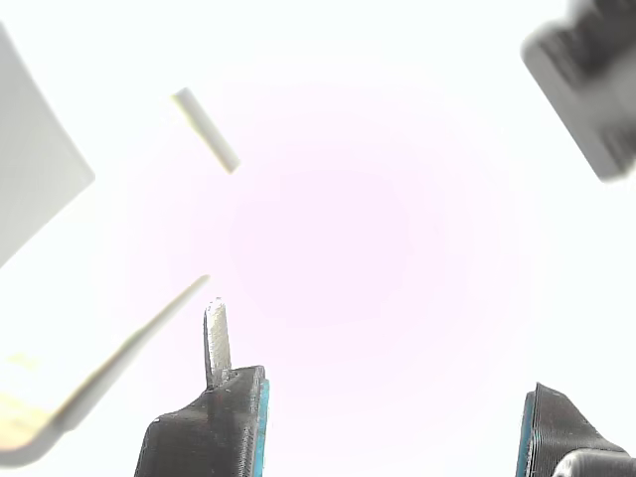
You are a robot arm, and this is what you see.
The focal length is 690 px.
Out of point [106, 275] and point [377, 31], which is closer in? point [106, 275]
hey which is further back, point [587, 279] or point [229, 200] point [587, 279]
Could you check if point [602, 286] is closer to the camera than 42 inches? yes
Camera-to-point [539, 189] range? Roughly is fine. 17 inches
